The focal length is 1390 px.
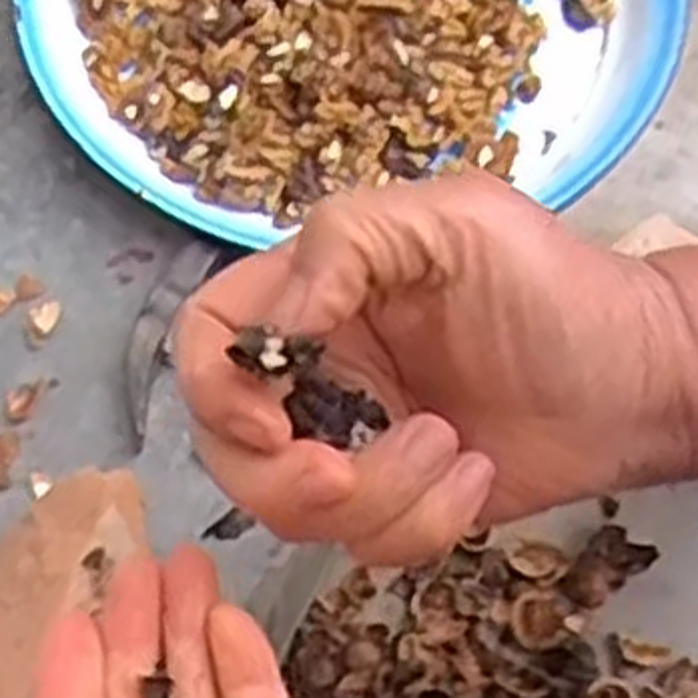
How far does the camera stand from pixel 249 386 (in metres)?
0.31

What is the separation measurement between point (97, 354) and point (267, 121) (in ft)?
0.48

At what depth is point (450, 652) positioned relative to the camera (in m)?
0.82

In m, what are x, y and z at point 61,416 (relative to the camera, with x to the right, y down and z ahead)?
(-0.140, 0.033, 0.671)

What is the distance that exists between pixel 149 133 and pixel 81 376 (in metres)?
0.14

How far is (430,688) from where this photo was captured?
0.80m

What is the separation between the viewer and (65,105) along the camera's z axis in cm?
71.4

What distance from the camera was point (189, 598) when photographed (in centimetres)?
34.1

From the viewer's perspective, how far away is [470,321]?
313 millimetres

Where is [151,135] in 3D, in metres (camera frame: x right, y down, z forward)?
(-0.103, -0.111, 0.719)

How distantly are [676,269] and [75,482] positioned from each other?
34.7 cm

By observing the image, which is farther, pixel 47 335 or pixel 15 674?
pixel 47 335

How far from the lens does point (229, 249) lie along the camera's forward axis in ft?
2.19

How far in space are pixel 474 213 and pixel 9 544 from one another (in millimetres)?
369

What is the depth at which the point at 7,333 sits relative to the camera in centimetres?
68.1

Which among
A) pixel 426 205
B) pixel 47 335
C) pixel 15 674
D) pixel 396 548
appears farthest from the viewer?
pixel 47 335

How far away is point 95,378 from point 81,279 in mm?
52

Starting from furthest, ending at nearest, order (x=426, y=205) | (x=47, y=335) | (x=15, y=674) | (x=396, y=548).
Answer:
1. (x=47, y=335)
2. (x=15, y=674)
3. (x=396, y=548)
4. (x=426, y=205)

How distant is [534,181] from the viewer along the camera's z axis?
742 millimetres

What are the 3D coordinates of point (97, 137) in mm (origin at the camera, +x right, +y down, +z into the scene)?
(-130, -109, 712)

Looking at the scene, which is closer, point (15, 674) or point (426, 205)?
point (426, 205)

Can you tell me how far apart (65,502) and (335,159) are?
22.7 cm
